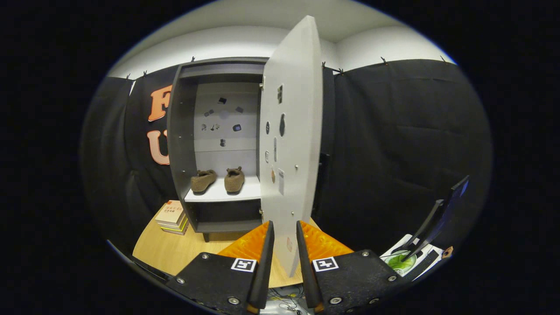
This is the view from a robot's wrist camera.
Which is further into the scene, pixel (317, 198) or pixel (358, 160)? pixel (317, 198)
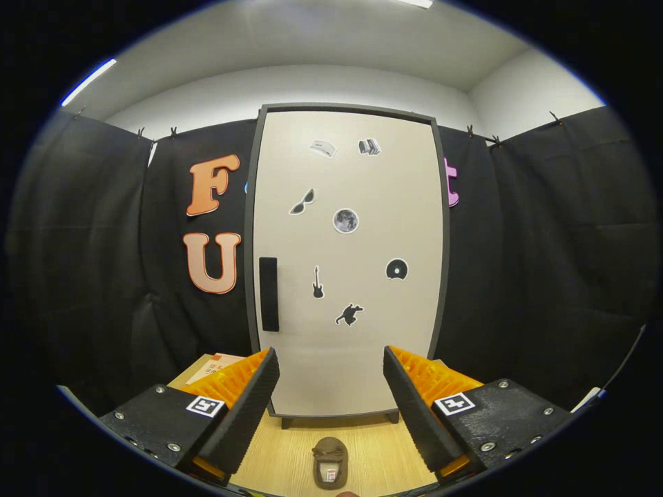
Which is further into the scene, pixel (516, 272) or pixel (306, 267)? pixel (516, 272)
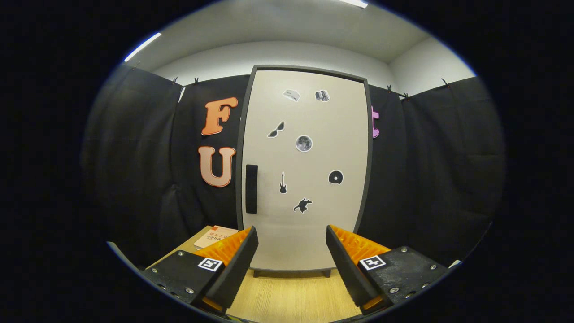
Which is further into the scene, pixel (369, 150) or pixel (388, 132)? pixel (388, 132)
